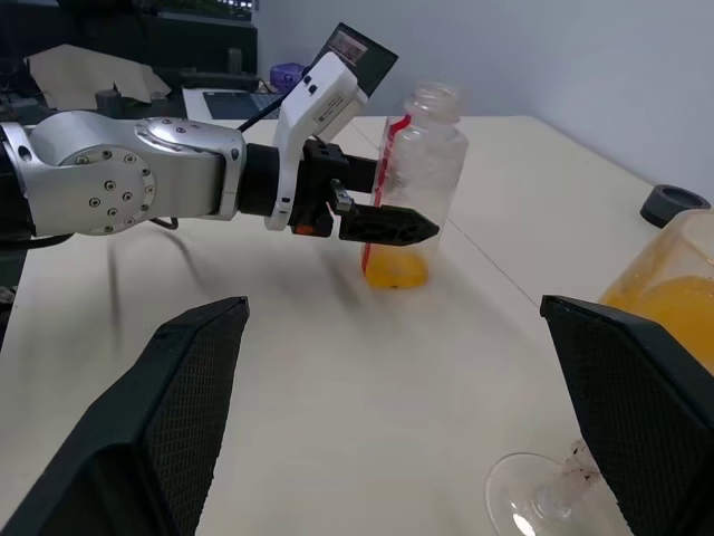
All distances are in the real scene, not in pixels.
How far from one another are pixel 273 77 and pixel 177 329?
117.6 centimetres

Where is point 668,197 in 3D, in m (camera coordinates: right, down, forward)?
(0.393, -0.095, 0.544)

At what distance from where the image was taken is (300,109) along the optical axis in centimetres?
25.7

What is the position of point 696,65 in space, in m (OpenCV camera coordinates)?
(0.445, -0.270, 0.565)

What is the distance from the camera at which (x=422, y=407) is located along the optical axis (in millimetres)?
283

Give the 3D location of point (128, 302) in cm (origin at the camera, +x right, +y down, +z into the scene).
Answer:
(-16.1, 2.1, 31.3)

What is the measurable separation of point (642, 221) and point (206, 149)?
542 mm

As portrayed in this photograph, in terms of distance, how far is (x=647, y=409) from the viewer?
0.068 metres

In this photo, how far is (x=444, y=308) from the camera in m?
0.363

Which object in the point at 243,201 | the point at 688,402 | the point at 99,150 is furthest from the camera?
the point at 243,201

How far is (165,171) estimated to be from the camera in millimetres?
251

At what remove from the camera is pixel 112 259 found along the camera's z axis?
0.345 meters

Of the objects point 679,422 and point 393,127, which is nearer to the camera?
point 679,422

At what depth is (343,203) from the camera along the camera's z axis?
278mm

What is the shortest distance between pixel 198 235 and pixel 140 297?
87 mm

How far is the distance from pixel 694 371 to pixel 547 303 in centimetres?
3.8

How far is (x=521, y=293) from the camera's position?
397mm

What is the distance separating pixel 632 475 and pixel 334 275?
1.014 ft

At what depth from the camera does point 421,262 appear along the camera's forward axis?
1.197 ft

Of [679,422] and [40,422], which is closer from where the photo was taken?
[679,422]

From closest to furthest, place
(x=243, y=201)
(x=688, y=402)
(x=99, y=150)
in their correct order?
(x=688, y=402) < (x=99, y=150) < (x=243, y=201)

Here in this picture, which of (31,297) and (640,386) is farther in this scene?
(31,297)

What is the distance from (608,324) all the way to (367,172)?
0.264 meters
